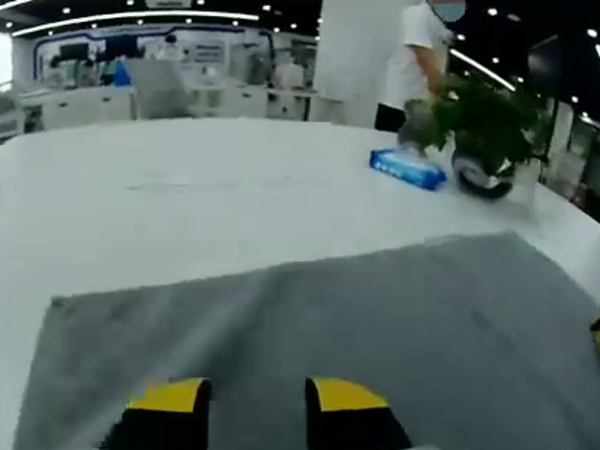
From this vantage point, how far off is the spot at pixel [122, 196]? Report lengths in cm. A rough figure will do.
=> Roughly 38 cm.
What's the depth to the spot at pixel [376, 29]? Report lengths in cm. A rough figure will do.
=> 269 cm or so.
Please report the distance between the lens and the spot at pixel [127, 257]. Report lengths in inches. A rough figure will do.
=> About 10 in.
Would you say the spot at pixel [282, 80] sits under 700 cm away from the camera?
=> yes
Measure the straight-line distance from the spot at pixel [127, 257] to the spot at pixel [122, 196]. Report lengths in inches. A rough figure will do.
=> About 6 in.
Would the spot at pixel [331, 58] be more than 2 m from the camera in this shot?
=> yes
